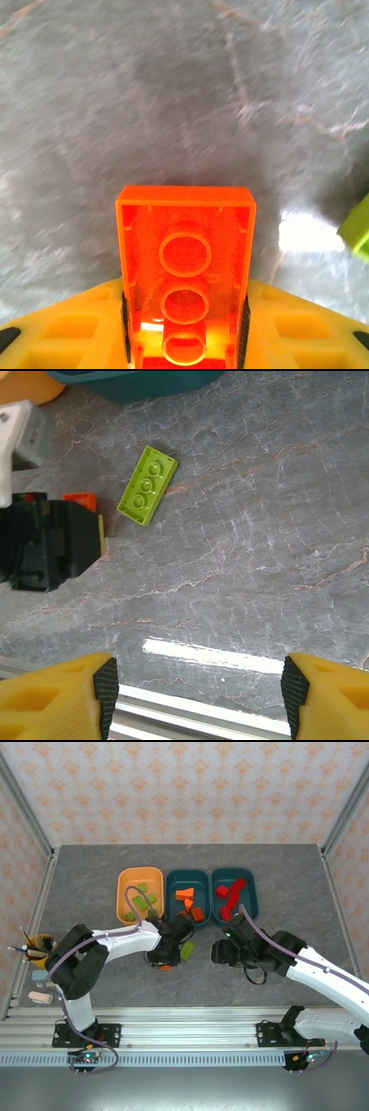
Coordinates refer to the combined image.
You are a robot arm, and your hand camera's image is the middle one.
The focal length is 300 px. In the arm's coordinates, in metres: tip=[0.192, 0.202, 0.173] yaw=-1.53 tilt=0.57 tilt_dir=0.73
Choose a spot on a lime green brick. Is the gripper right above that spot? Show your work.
Lime green brick: pixel (148, 485)
Spot straight below the gripper: (273, 592)
Gap right in the image ≈ -0.110 m
Gap up in the image ≈ 0.093 m
Image right, in the arm's axes = (cos(yaw), sin(yaw)) = (cos(-1.53), sin(-1.53)) = (0.041, -0.999)
Image up, in the arm's axes = (-sin(yaw), cos(yaw)) = (0.999, 0.041)
Move = gap right · image right + gap up · image up = -0.110 · (0.041, -0.999) + 0.093 · (0.999, 0.041) = (0.088, 0.114) m
Goal = tip + move = (0.192, 0.202) + (0.088, 0.114) = (0.280, 0.316) m
Distance to move = √(0.088² + 0.114²) = 0.144 m
Lined up (within 0.02 m)? 0.144 ≥ 0.02, so no
